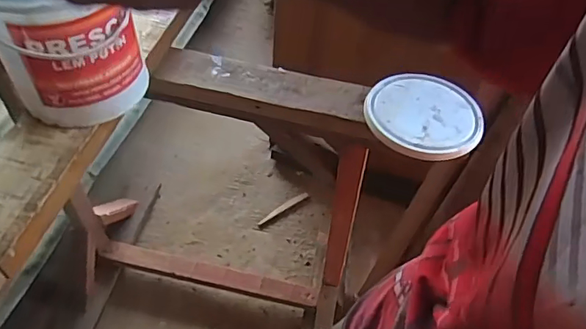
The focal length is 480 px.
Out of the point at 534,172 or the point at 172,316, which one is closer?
the point at 534,172

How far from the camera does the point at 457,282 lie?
402 millimetres

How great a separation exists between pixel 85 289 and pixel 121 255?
131 millimetres

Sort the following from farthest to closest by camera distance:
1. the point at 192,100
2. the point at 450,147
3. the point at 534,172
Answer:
the point at 192,100 → the point at 450,147 → the point at 534,172

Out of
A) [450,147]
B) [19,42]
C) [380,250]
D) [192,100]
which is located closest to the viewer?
[19,42]

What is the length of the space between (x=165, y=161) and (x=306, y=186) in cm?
50.7

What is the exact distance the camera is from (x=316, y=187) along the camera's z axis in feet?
5.411

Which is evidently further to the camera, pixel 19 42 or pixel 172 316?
pixel 172 316

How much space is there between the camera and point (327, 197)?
162.8 centimetres

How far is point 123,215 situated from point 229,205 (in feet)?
1.124

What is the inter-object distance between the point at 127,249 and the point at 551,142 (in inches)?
52.60

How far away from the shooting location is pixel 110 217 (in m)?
1.388

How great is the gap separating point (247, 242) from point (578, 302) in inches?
52.67

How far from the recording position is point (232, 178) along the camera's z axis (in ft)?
5.578

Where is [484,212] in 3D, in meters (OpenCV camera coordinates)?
(0.144, 0.036, 0.359)

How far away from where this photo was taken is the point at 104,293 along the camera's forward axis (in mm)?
1371

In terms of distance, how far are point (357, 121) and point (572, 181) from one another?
0.486m

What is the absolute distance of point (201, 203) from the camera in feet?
5.354

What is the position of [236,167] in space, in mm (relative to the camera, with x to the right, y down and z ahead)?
(-203, 9, 1727)

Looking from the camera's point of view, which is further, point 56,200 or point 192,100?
point 192,100

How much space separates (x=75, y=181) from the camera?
0.602 m

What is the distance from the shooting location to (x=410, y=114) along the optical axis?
27.90 inches

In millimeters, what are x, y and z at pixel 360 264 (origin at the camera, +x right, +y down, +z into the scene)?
(220, 324, 1545)
